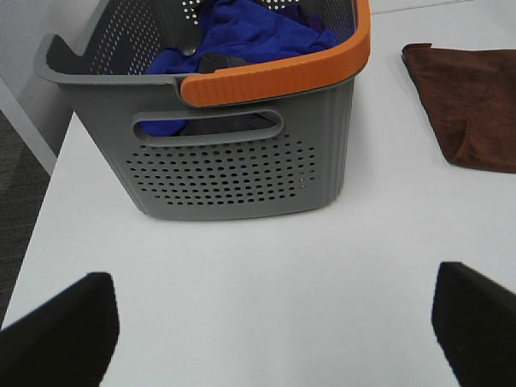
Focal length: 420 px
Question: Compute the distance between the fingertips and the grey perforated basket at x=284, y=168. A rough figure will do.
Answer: ~0.26m

